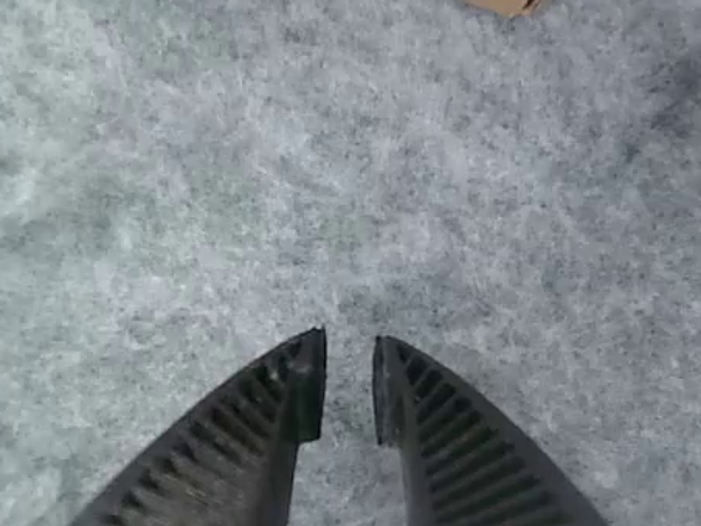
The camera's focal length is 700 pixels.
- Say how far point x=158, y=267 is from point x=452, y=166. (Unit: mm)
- roughly 63 millimetres
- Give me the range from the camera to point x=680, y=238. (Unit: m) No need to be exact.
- roughly 0.15 metres
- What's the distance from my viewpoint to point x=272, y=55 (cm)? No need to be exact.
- roughly 15 centimetres
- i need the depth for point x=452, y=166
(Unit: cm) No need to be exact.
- roughly 15 centimetres
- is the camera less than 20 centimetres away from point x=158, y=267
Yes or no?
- yes
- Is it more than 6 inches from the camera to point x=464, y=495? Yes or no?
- no
